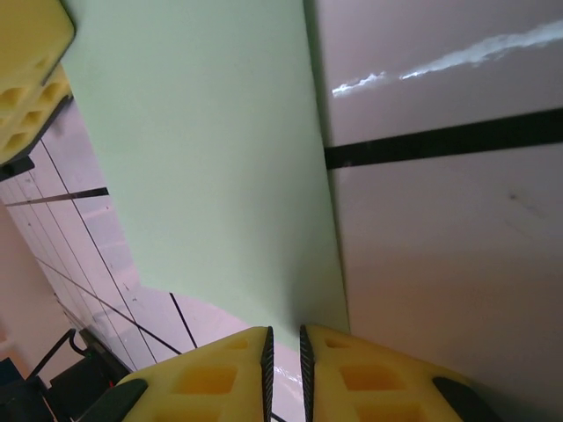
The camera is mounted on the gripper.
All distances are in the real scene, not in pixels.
The vector from point (350, 206) to point (47, 187) has a length of 27.1 centimeters.
In this photo, of point (335, 231) and point (113, 301), the one closer to the camera is point (335, 231).
The distance of point (46, 163) from point (292, 134) is about 22.6 centimeters.
A string stretched from point (113, 78) to point (335, 231) would measure 8.5 centimeters.
Between point (46, 163) and point (292, 134), the greater distance from the camera belongs to point (46, 163).
